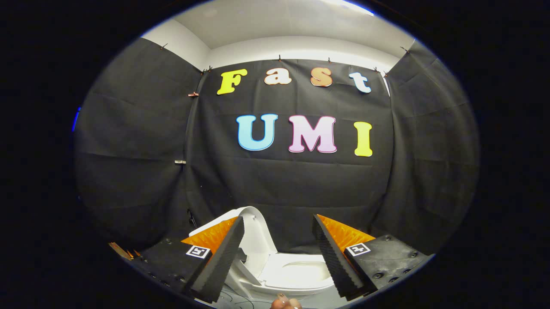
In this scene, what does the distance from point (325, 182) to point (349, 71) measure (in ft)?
4.187

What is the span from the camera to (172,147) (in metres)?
0.908

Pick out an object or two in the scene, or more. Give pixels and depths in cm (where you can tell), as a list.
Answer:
- seat (300, 275)
- lid (253, 233)
- black cloth wall (292, 189): 91.1 cm

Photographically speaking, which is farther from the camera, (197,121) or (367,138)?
(197,121)

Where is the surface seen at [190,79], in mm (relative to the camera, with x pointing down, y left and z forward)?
(-1039, 994, 1082)

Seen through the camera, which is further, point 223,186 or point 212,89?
point 212,89

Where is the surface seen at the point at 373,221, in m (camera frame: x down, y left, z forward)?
(0.595, -0.800, 0.877)

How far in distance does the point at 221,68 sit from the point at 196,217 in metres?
1.874

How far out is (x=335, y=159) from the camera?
2.985ft

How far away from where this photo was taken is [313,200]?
895mm

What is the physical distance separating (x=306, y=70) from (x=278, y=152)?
3.191 ft

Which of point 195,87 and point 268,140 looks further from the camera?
point 195,87

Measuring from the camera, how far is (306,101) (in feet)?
3.306

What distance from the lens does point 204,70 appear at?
4.244ft

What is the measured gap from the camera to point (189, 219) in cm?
100.7

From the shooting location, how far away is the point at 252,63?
1.177 meters

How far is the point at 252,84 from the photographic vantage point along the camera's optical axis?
1108 millimetres

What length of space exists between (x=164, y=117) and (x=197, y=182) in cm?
69.6
